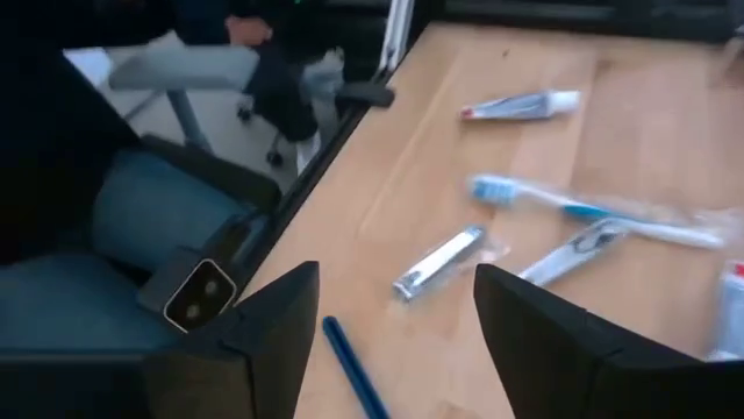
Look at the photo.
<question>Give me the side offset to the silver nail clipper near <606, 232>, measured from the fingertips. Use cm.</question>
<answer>14.5cm right</answer>
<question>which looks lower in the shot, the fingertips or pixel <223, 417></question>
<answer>Pixel <223, 417></answer>
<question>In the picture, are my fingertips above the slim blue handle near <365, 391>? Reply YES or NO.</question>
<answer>YES</answer>
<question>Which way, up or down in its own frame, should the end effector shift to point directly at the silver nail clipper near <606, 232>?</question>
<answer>Down</answer>
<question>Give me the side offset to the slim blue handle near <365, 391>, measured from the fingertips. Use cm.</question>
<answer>1.2cm left</answer>
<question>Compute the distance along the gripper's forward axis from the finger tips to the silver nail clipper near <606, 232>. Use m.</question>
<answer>About 0.131m</answer>
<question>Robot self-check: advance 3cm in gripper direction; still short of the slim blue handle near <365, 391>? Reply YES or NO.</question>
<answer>YES</answer>
